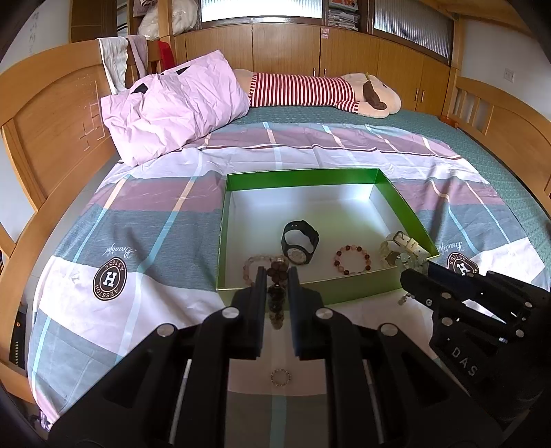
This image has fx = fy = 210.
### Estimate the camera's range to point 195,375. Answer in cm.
4.4 centimetres.

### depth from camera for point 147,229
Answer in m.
0.345 metres.

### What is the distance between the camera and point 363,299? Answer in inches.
9.9 inches.

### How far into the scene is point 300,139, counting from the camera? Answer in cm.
61.4 centimetres.

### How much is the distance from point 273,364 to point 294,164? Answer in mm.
427 millimetres.

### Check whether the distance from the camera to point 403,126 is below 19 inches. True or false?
False.

